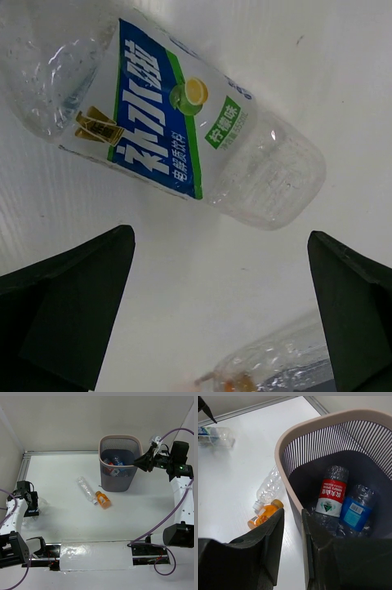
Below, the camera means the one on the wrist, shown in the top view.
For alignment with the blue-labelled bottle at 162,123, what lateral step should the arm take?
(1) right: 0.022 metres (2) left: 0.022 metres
2
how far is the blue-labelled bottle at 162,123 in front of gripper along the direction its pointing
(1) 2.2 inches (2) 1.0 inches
2
